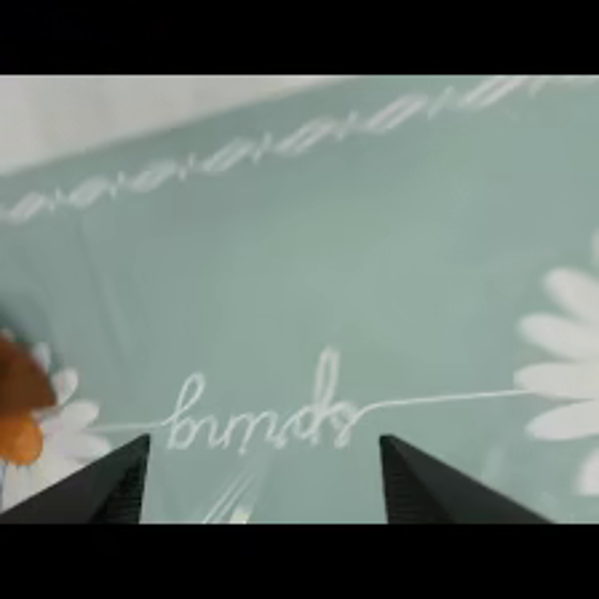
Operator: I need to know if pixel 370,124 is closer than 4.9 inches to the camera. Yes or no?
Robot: no
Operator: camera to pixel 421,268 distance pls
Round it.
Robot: approximately 10 inches
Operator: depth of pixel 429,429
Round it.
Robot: approximately 11 inches
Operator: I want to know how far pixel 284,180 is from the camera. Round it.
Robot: approximately 11 inches
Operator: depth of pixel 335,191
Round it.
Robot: approximately 10 inches
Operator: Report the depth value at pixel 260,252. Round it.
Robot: approximately 11 inches
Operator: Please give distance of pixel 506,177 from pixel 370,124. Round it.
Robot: approximately 2 inches
